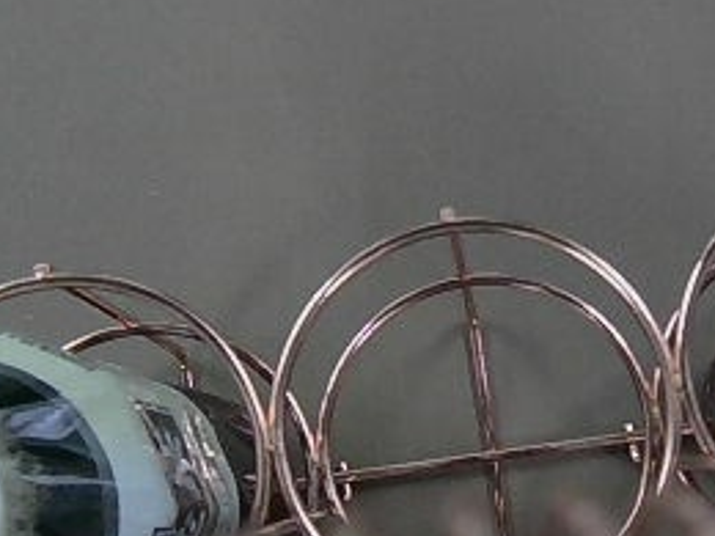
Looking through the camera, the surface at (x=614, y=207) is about 15 inches away.
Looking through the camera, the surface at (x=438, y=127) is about 16 inches away.
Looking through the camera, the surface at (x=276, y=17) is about 16 inches away.
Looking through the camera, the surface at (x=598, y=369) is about 15 inches away.
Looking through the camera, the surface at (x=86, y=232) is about 16 inches away.
